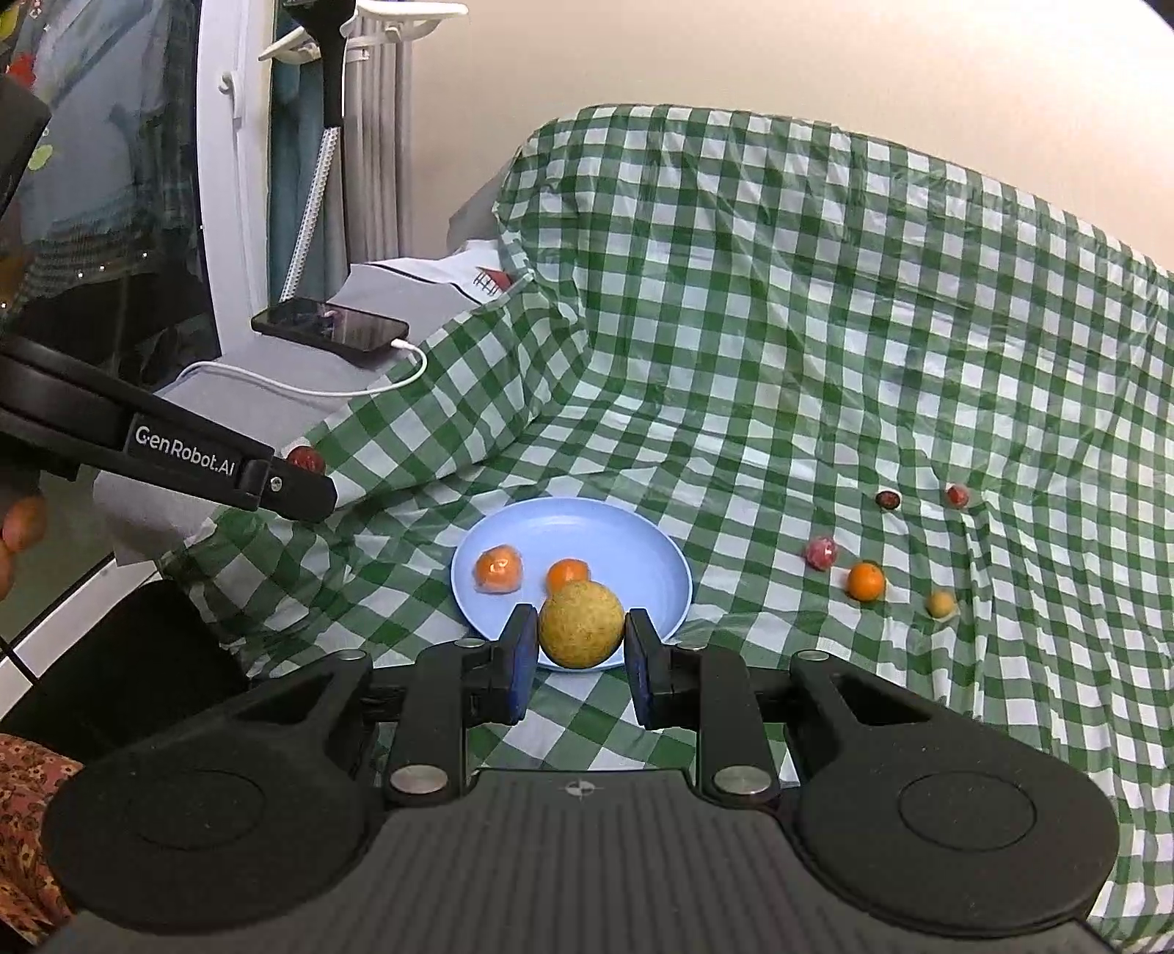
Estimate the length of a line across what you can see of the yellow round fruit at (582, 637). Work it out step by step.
Actual size ≈ 2.3 cm
Edge pixels: (582, 580), (582, 669)
Apparent size = 669 - 580 = 89 px
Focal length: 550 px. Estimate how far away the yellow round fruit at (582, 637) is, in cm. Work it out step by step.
Depth = focal length * actual size / apparent size = 550 * 2.3 / 89 = 14.2 cm
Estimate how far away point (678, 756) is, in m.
0.342
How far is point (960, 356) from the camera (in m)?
0.622
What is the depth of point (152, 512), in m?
0.298
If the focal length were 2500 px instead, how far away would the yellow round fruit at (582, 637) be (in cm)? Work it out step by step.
Depth = focal length * actual size / apparent size = 2500 * 2.3 / 89 = 64.6 cm
